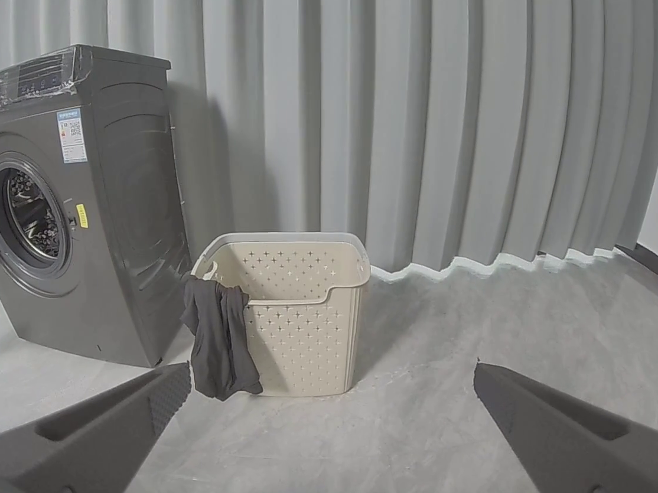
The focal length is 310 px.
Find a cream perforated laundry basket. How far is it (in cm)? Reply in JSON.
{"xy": [302, 310], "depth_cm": 61.5}
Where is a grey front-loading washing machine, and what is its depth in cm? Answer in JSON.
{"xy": [77, 195], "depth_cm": 56.3}
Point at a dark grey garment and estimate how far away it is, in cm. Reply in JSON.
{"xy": [218, 337], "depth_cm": 56.3}
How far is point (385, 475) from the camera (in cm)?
51.5
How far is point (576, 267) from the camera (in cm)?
126.5
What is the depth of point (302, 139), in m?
1.06
